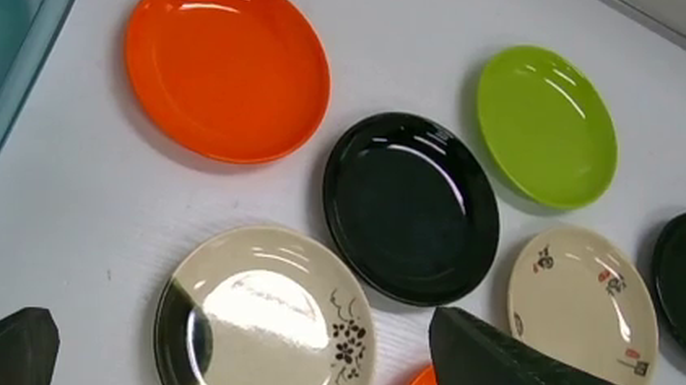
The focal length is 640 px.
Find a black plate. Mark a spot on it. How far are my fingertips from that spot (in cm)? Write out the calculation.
Where the fingertips would meet: pixel (239, 320), depth ≈ 14.9 cm
Black plate: pixel (407, 194), depth ≈ 48.1 cm
Forward = object depth − fingertip depth = 48.1 − 14.9 = 33.2 cm
Right of the fingertips ≈ 11.4 cm
Down from the fingertips ≈ -5.9 cm
Total distance = √(forward² + right² + down²) = √(33.2² + 11.4² + (-5.9)²) = 35.6 cm
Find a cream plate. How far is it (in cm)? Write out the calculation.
Position in the image: (265, 340)
Edge pixels: (155, 343), (374, 343)
Size in the image = 374 − 155 = 219 px
True size ≈ 15.1 cm
Distance from the camera = focal length × true size / size in the image = 640 × 15.1 / 219 = 44.1 cm
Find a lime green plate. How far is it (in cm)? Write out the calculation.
Position in the image: (547, 127)
Edge pixels: (508, 49), (585, 203)
Size in the image = √((585 − 508)² + (203 − 49)²) = 172 px
True size ≈ 14.8 cm
Distance from the camera = focal length × true size / size in the image = 640 × 14.8 / 172 = 55.1 cm
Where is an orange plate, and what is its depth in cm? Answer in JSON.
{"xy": [225, 59], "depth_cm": 45.7}
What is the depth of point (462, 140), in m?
0.521
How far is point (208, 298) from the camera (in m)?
0.414
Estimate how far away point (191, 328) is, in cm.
40.3
